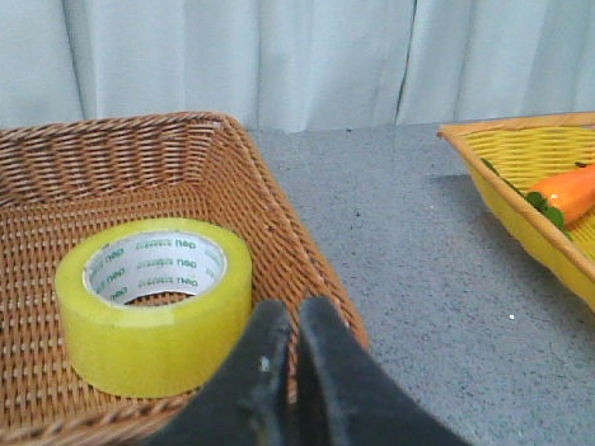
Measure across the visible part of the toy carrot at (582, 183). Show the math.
True size ≈ 3.7 cm
Endpoints: (577, 168), (590, 208)
Apparent size = sqrt((590 - 577)^2 + (208 - 168)^2) = 42 px
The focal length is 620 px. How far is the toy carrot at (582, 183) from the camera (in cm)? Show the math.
Distance from the camera = focal length * true size / apparent size = 620 * 3.7 / 42 = 54.6 cm
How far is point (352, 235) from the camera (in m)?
0.52
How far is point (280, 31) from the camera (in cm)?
66.5
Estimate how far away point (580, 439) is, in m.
0.34
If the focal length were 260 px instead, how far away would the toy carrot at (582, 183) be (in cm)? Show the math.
Distance from the camera = focal length * true size / apparent size = 260 * 3.7 / 42 = 22.9 cm
